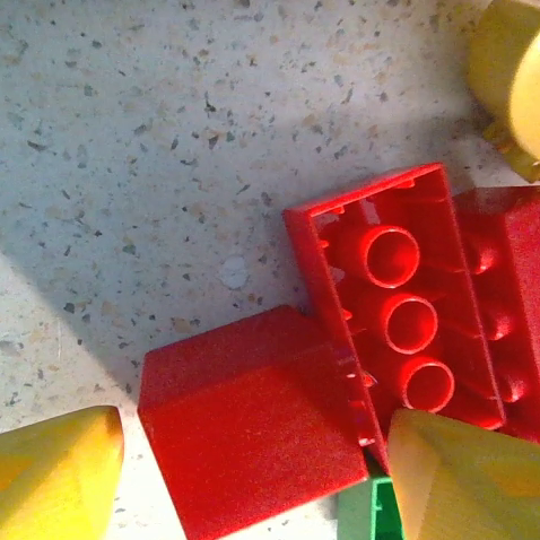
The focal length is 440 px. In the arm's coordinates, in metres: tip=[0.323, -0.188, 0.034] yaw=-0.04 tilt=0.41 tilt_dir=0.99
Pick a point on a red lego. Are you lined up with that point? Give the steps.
Red lego: pixel (528, 245)
Going straight down, the gripper lands at: (254, 432)
Error right in the image ≈ 0.055 m
Error up in the image ≈ 0.039 m
Image right, in the arm's axes = (cos(yaw), sin(yaw)) = (cos(-0.04), sin(-0.04)) = (0.999, -0.040)
Image up, in the arm's axes = (-sin(yaw), cos(yaw)) = (0.040, 0.999)
Move = error right · image right + error up · image up = 0.055 · (0.999, -0.040) + 0.039 · (0.040, 0.999) = (0.057, 0.037) m
Goal = tip + move = (0.323, -0.188) + (0.057, 0.037) = (0.380, -0.151) m
Length of the move = √(0.057² + 0.037²) = 0.068 m
Lined up (within 0.02 m)? 0.068 ≥ 0.02, so no
